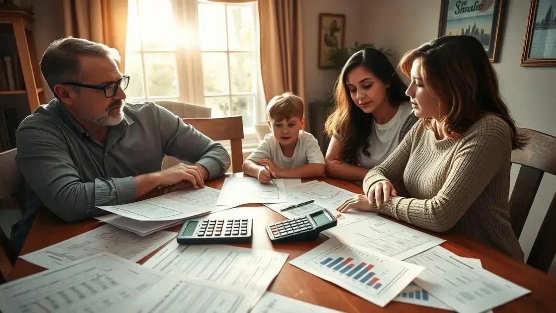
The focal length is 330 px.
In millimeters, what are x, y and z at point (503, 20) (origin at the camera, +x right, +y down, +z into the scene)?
(1376, -833, 2006)

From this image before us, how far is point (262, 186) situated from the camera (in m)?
1.29

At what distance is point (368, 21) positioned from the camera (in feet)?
10.9

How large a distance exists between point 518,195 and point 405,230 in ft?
1.57

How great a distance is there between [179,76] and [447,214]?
8.63ft

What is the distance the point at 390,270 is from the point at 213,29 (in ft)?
9.29

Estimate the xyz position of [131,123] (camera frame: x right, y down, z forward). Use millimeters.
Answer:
(-628, -142, 1410)

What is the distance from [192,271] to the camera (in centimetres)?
70

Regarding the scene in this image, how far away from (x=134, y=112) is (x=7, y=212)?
1.94 m

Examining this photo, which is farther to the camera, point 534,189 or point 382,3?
point 382,3

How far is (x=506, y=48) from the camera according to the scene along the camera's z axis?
202 cm

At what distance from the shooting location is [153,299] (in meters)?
0.60

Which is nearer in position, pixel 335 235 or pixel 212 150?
pixel 335 235

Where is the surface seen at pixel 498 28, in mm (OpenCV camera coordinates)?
(1359, -791, 2021)

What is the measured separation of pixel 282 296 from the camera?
2.02ft

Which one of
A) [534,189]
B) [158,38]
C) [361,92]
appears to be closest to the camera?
[534,189]

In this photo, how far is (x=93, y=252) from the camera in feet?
2.60

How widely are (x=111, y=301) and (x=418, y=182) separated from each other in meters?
0.95

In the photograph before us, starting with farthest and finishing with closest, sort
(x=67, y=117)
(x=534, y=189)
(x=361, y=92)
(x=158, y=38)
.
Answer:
1. (x=158, y=38)
2. (x=361, y=92)
3. (x=67, y=117)
4. (x=534, y=189)

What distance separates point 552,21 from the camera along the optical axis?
1739 millimetres

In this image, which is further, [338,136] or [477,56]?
[338,136]

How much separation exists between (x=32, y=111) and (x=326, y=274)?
2506mm

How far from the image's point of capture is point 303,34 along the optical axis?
10.3 feet
